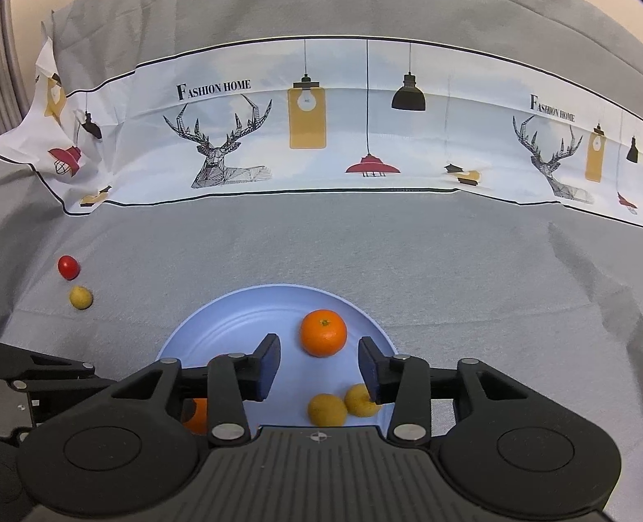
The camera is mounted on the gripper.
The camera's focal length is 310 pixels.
distance from the printed cloth strip at <323, 130> to the spot at <138, 366>: 44.3 cm
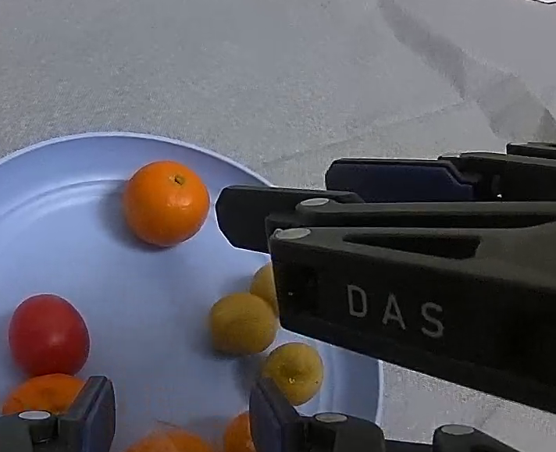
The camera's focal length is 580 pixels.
distance from the spot at <488, 253> to the red tomato at <49, 334>: 16.3 cm
